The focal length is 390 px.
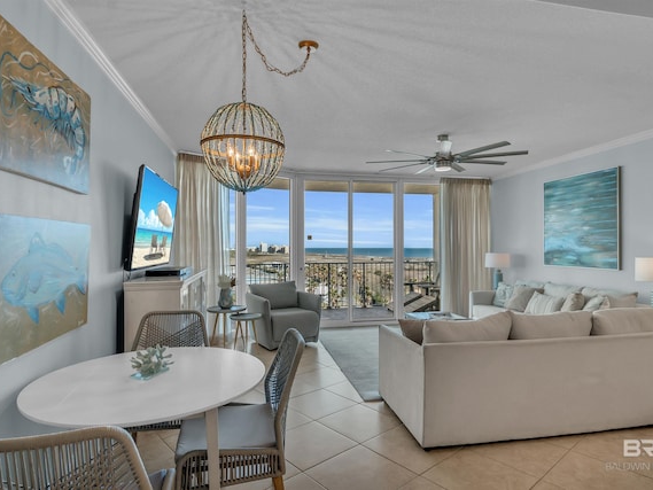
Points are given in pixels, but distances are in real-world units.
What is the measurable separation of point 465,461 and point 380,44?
8.41ft

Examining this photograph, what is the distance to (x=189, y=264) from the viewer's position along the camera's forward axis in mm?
5018

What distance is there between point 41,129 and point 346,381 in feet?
10.1

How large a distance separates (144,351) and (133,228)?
1.01 m

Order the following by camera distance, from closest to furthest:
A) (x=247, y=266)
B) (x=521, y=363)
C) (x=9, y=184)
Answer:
1. (x=9, y=184)
2. (x=521, y=363)
3. (x=247, y=266)

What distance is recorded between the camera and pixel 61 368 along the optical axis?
1.90 metres

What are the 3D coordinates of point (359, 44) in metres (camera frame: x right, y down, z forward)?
(0.20, -1.20, 2.32)

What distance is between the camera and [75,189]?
2075 mm

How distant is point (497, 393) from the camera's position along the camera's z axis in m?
2.48

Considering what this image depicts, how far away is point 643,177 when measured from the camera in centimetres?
414

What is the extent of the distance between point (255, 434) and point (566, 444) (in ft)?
6.81

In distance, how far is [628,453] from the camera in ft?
7.84

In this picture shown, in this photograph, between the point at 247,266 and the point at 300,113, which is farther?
the point at 247,266

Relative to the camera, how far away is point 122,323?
295 cm

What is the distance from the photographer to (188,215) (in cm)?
505

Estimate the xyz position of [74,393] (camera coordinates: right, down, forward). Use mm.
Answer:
(-997, 585, 1551)

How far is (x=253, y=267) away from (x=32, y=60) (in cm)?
445

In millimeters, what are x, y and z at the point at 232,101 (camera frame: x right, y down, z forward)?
(-783, -1197, 3250)

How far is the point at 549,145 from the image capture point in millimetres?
4573

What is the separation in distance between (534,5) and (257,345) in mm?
4444

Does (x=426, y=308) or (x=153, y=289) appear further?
(x=426, y=308)

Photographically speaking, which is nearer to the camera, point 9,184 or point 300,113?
point 9,184

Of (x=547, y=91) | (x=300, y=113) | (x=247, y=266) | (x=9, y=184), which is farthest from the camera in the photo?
(x=247, y=266)
